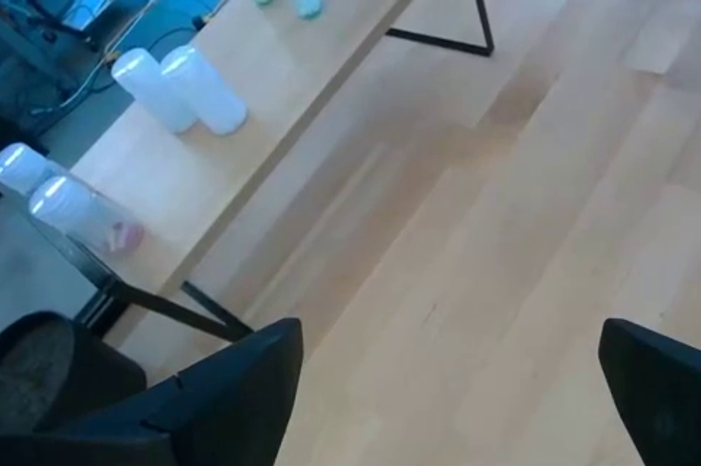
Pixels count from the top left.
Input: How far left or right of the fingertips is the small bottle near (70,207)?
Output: Left: 23 centimetres.
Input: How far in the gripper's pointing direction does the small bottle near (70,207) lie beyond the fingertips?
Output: ~20 centimetres.
